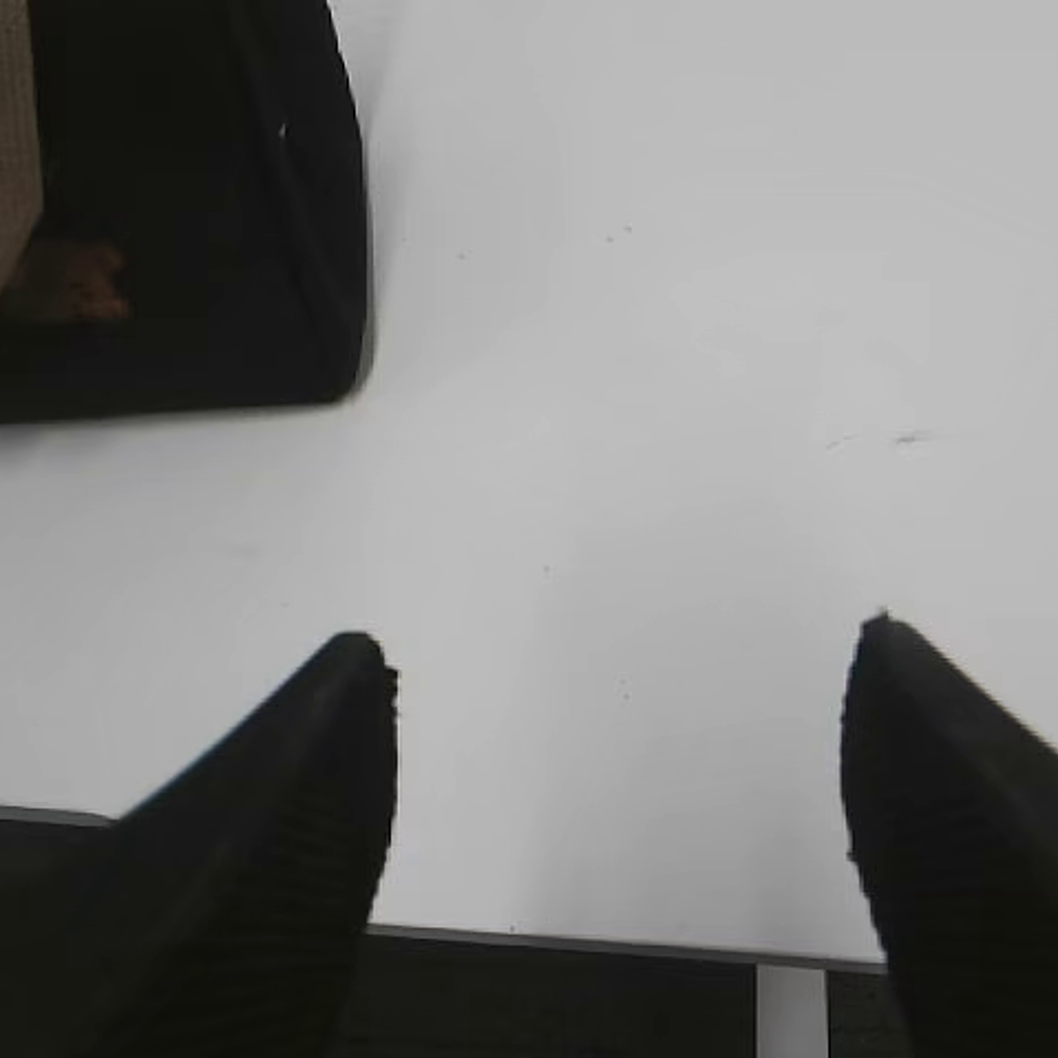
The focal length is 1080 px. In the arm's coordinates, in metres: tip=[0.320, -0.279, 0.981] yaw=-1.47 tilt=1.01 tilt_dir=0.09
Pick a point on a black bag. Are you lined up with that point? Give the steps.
Black bag: pixel (188, 221)
Where the gripper would land if lowered straight down: (592, 1005)
Gap right in the image ≈ -0.126 m
Gap up in the image ≈ 0.208 m
Image right, in the arm's axes = (cos(yaw), sin(yaw)) = (cos(-1.47), sin(-1.47)) = (0.101, -0.995)
Image up, in the arm's axes = (-sin(yaw), cos(yaw)) = (0.995, 0.101)
Move = gap right * image right + gap up * image up = -0.126 * (0.101, -0.995) + 0.208 * (0.995, 0.101) = (0.194, 0.146) m
Goal = tip + move = (0.320, -0.279) + (0.194, 0.146) = (0.514, -0.133) m
Length of the move = sqrt(0.194^2 + 0.146^2) = 0.243 m
Lined up (within 0.02 m)? 0.243 >= 0.02, so no
